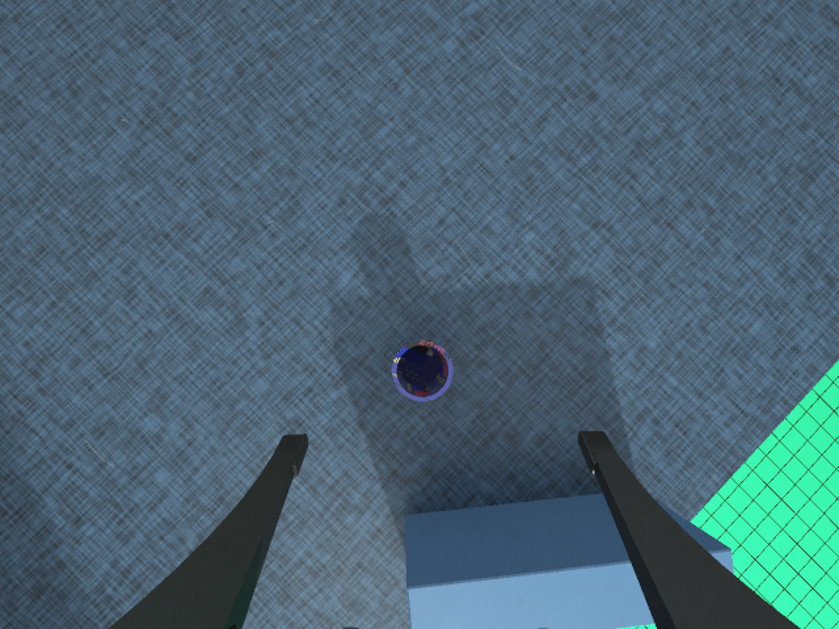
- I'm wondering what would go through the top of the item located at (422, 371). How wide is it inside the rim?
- 3.1cm
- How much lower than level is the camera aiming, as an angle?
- 87°
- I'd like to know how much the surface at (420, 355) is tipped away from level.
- 0°
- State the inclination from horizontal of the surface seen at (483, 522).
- 90°
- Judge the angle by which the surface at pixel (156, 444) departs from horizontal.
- 0°
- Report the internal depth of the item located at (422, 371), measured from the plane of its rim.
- 4.2cm
